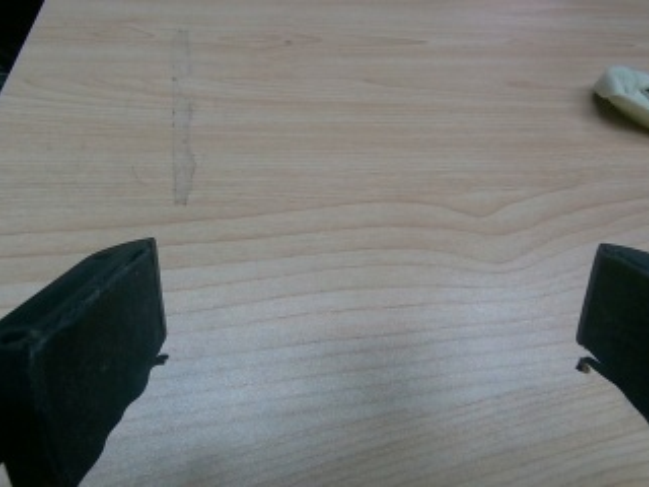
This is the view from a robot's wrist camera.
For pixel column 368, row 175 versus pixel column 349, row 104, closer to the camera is pixel column 368, row 175.
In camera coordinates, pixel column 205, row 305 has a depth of 144 mm.
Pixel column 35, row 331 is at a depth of 58 mm.
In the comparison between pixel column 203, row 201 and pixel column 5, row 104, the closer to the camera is pixel column 203, row 201.
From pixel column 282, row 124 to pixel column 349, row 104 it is 42 mm.
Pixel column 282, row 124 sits 216 mm from the camera.
